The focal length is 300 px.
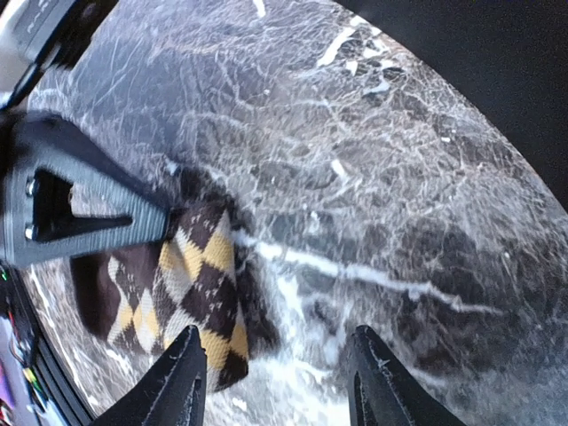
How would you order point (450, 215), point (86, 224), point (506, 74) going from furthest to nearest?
1. point (86, 224)
2. point (450, 215)
3. point (506, 74)

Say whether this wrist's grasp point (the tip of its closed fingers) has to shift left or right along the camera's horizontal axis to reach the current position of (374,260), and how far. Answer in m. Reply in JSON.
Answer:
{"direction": "right", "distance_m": 0.038}

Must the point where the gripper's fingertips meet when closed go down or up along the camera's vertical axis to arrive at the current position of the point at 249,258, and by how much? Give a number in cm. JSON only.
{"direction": "up", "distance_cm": 3.1}

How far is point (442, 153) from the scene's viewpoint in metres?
0.105

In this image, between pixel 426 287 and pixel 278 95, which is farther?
pixel 278 95

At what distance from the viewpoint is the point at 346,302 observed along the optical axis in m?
0.115

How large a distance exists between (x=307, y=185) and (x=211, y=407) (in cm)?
12.6

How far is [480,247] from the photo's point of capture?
0.095 m

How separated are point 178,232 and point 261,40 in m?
0.110

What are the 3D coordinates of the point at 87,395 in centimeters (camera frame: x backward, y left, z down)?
(-19.3, 16.1, 15.8)

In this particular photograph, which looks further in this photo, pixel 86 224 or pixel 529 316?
pixel 86 224

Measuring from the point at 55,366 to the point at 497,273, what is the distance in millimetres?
355

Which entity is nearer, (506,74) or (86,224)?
(506,74)

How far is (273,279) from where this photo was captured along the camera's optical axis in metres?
0.130

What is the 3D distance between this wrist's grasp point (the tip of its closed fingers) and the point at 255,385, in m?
0.047

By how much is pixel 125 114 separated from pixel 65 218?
97 mm

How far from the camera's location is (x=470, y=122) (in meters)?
0.100

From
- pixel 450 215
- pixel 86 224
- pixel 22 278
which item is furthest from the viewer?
pixel 22 278

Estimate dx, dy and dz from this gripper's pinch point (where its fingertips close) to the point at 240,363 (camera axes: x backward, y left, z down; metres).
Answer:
(-0.022, 0.015, 0.011)

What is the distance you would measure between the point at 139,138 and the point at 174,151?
0.124 feet

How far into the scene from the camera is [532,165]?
8.7cm

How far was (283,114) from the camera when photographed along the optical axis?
0.137 metres

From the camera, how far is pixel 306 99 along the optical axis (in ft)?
0.435

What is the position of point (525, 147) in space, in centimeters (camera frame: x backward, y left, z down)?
(-8.6, -9.4, -2.4)

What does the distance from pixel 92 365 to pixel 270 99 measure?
23.1cm

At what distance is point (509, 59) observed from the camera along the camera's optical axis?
7.1cm

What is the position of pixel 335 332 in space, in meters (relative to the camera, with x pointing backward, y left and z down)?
(-0.116, -0.025, 0.049)
